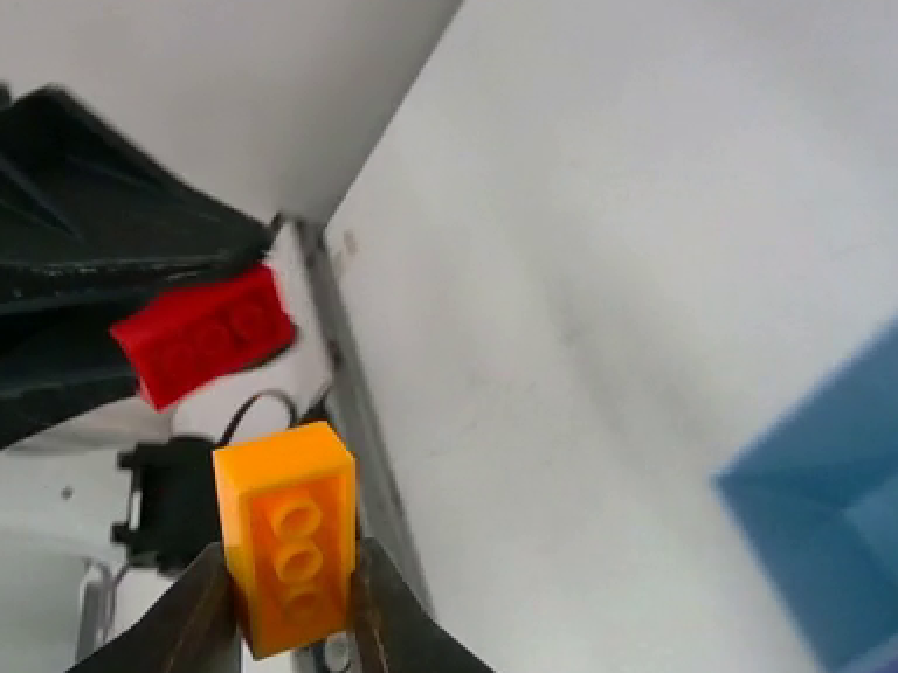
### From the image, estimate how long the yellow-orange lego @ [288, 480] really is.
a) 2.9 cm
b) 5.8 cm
a)

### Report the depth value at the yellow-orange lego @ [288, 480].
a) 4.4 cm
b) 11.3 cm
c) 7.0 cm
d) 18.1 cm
b)

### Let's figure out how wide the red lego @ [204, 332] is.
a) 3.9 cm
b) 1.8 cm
b)

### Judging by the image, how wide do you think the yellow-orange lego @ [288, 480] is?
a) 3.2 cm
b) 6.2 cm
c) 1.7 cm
c)

